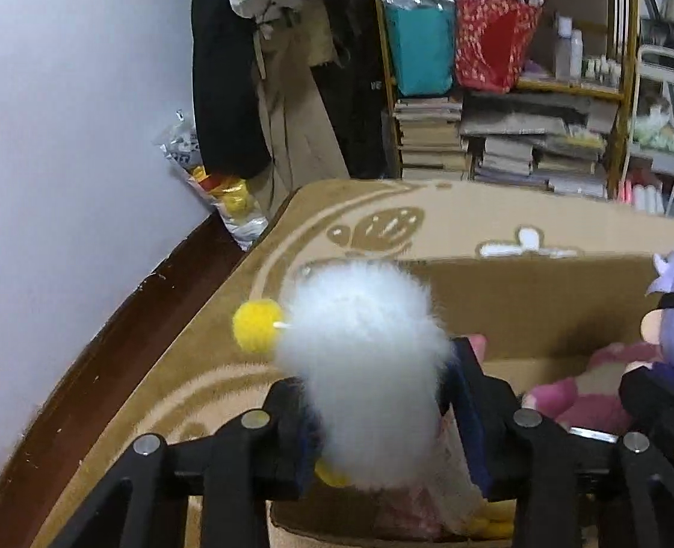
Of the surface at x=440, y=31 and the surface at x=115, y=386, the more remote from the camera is the surface at x=115, y=386.
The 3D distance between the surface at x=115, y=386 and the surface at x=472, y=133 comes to one thousand two hundred eighty-two millimetres.
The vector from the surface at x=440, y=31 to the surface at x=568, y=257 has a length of eight hundred twenty millimetres.
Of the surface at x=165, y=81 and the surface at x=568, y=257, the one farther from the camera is the surface at x=165, y=81.
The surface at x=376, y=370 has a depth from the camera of eighty-three millimetres.
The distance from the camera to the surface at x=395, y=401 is eighty-five millimetres.
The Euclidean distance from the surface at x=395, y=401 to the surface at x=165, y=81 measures one thousand one hundred fifty-six millimetres.
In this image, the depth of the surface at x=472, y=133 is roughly nine hundred fifty-four millimetres.
